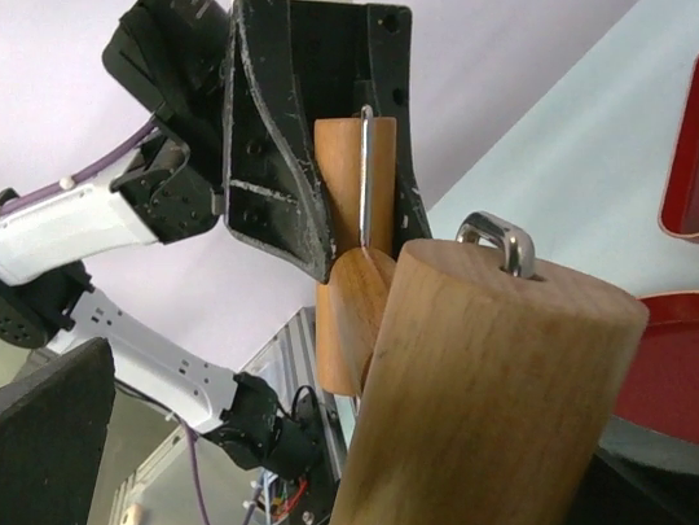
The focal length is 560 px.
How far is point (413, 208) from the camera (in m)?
0.204
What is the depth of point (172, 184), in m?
0.367
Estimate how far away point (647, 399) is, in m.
0.401
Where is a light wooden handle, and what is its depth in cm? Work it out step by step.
Location: (502, 348)
Endpoints: (363, 408), (585, 466)
Span in the image = √((585 - 363)² + (466 - 408)²) = 229 px
Physical span ≈ 3.2 cm
Distance from the camera = focal length × physical span / span in the image = 560 × 3.2 / 229 = 7.8 cm
